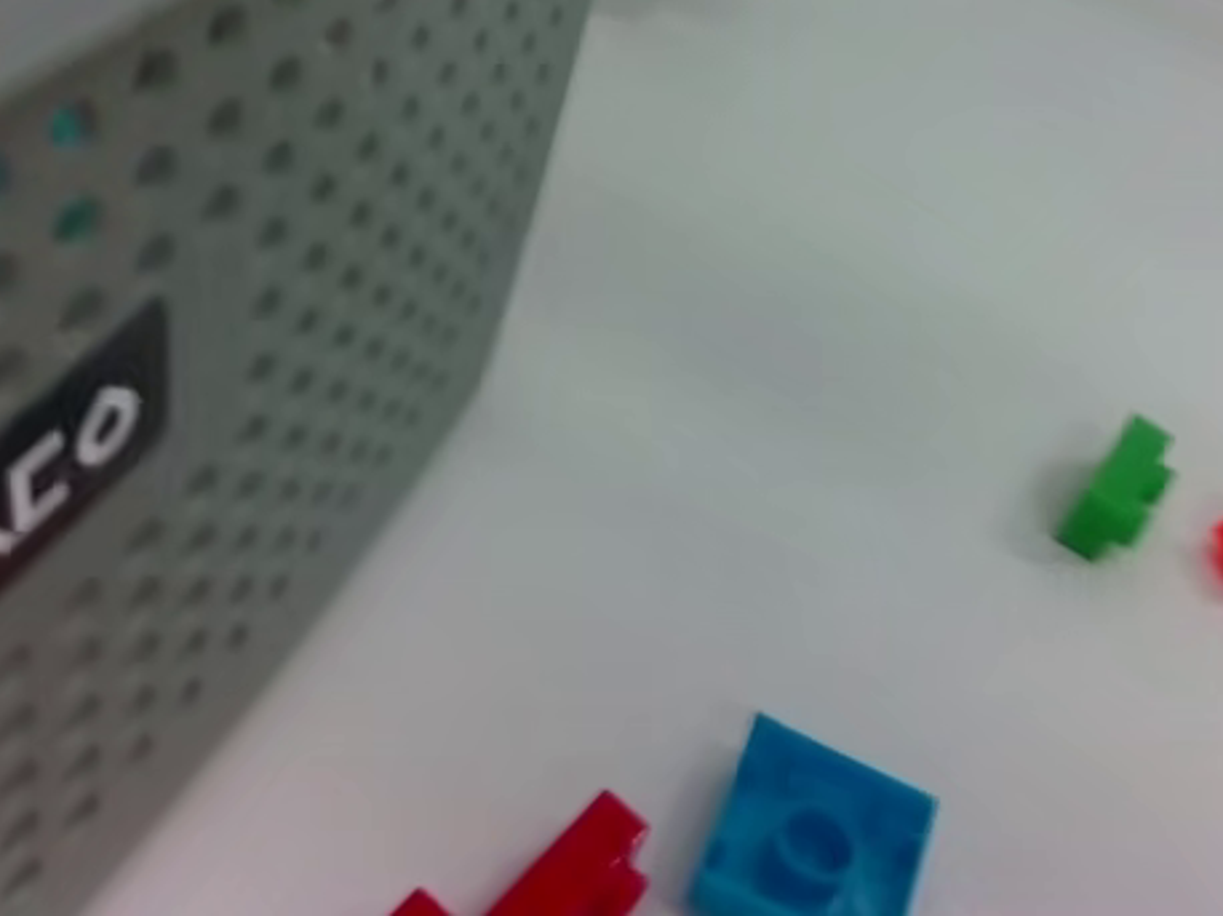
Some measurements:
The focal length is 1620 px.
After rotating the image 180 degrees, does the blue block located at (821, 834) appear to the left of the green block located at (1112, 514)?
no
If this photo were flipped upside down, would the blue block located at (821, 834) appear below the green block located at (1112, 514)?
no
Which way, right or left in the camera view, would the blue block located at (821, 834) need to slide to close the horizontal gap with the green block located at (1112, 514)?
right
